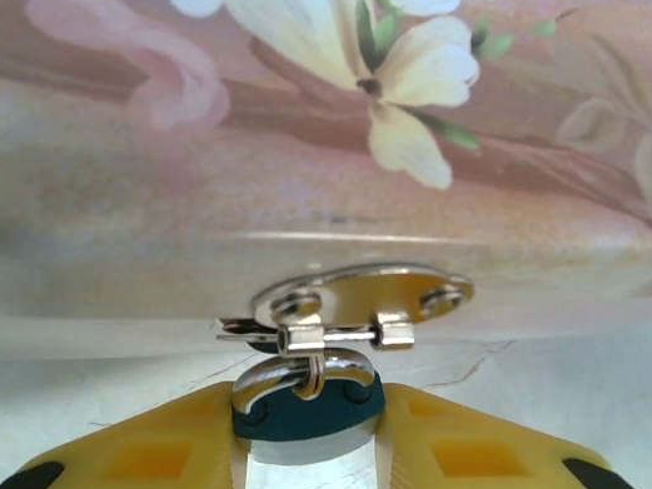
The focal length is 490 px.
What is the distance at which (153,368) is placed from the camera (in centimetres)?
14.8

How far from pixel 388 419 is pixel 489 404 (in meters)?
0.128

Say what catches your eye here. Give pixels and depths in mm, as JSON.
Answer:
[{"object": "padlock", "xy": [303, 413], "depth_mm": 78}]

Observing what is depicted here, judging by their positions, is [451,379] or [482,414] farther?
[451,379]

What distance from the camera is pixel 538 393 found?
0.200 metres

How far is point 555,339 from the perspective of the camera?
20.5cm

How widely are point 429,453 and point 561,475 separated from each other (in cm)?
1.6

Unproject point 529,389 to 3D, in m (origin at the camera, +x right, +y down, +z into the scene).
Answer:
(0.080, 0.057, 0.198)

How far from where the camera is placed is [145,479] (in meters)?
0.061

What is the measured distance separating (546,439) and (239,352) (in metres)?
0.103

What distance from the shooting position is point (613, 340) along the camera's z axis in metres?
0.217

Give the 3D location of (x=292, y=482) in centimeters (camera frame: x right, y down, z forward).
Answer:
(-1.1, 7.7, 16.1)

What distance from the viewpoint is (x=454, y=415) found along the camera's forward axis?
0.254ft

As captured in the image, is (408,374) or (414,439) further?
(408,374)

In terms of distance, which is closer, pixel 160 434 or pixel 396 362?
pixel 160 434

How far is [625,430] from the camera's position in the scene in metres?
0.214

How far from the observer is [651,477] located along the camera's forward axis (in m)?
0.217
